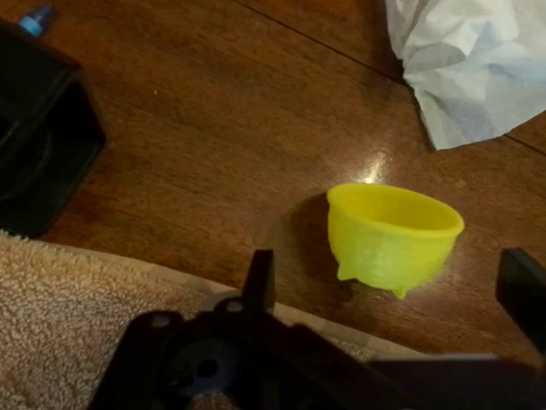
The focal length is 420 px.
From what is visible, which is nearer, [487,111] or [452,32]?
[452,32]

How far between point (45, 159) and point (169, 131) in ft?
0.21

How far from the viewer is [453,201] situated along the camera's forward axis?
9.02 inches

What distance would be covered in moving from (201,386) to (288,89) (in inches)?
5.97

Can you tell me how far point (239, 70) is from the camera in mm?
213

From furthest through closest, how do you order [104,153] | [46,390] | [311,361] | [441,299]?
[441,299]
[104,153]
[46,390]
[311,361]

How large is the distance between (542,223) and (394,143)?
0.11 meters

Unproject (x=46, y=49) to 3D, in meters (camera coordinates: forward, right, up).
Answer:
(0.126, -0.064, 0.044)

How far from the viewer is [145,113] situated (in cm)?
20.0

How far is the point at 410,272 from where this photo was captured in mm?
161

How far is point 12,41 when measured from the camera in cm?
12.4

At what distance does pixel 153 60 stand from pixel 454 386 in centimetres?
18.7

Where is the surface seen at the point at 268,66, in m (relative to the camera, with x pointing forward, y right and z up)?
(0.217, -0.002, 0.072)

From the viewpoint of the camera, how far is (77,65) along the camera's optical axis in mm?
128

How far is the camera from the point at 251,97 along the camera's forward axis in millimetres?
213

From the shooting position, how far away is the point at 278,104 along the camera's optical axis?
21.5cm

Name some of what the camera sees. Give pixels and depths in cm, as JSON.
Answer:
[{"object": "dark wooden table", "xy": [199, 126], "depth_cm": 20.5}]

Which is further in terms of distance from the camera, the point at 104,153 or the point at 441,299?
the point at 441,299
